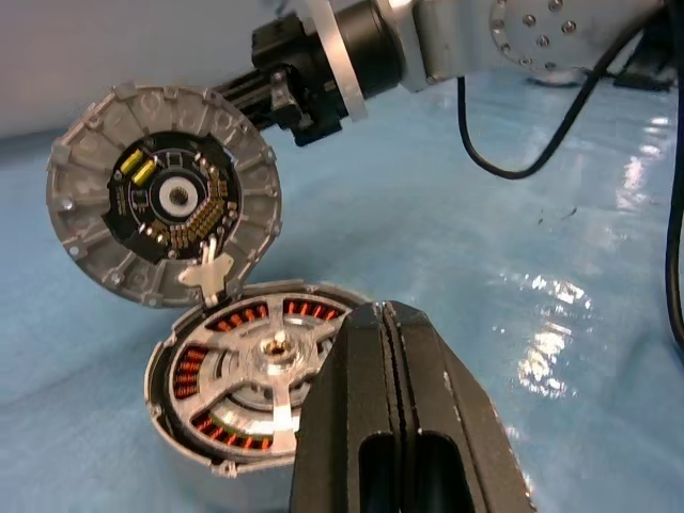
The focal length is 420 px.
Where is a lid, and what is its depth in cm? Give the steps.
Location: (165, 186)
Edge pixels: (47, 195), (280, 195)
Size in pixels = 280 - 47 = 233 px
Real size: about 8.8 cm
Depth = focal length * real size / size in pixels = 420 * 8.8 / 233 = 15.9 cm
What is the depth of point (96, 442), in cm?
17.7
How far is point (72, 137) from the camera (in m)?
0.15
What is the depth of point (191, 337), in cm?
16.6
